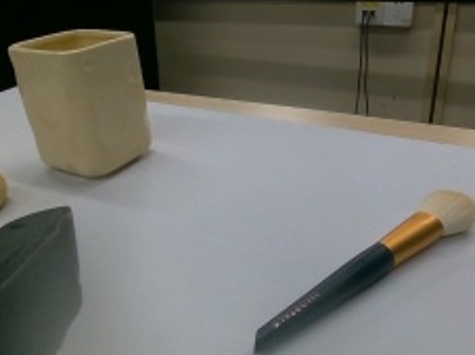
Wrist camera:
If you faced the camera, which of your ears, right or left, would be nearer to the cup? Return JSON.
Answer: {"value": "right"}
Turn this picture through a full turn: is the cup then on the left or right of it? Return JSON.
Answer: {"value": "left"}
